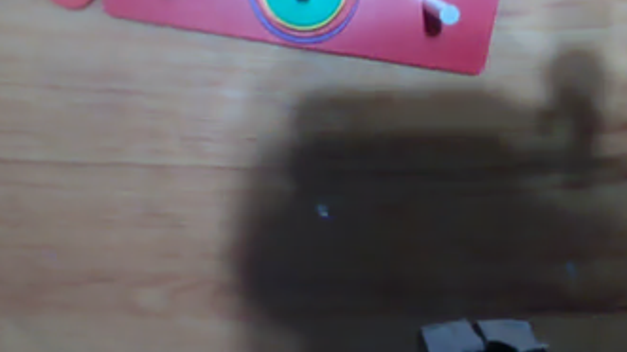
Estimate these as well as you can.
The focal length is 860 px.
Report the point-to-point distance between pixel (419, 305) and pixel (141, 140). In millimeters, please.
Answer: Close to 163 mm.
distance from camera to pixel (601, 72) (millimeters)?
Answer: I'd estimate 408 mm.
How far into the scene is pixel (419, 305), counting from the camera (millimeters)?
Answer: I'd say 440 mm.
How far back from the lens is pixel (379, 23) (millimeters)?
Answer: 399 mm from the camera.
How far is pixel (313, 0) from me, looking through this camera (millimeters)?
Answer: Maybe 356 mm.
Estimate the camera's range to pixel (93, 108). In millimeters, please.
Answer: 417 mm, roughly.
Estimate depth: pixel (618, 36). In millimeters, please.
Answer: About 404 mm.
